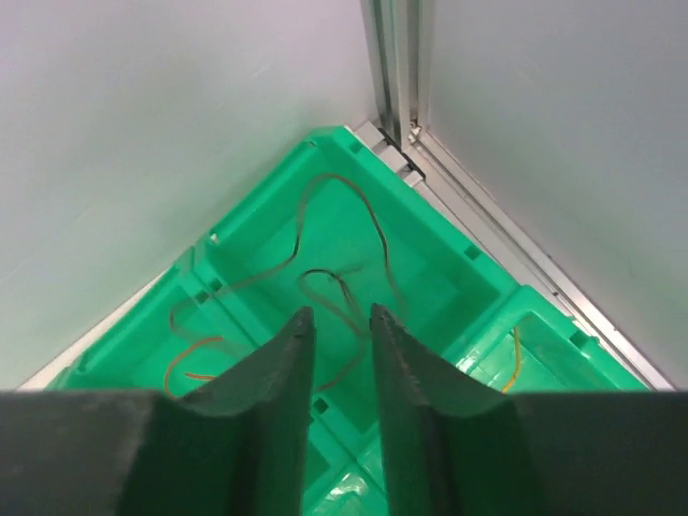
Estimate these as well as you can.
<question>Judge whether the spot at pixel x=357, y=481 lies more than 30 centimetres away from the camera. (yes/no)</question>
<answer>No.</answer>
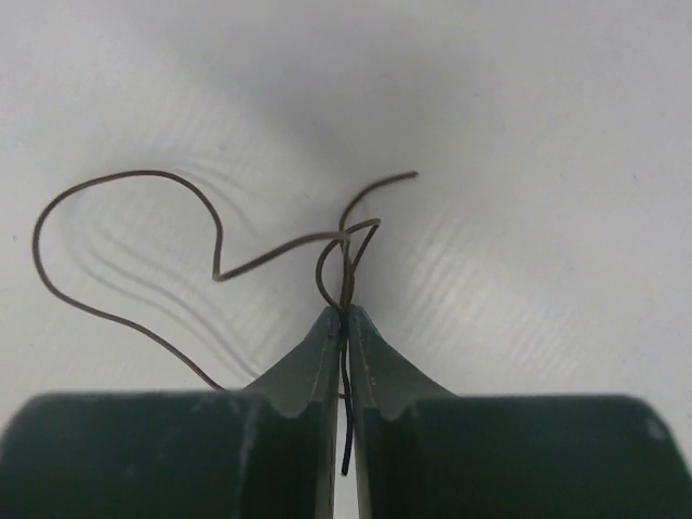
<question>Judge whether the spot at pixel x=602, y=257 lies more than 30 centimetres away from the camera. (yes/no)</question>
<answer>No.</answer>
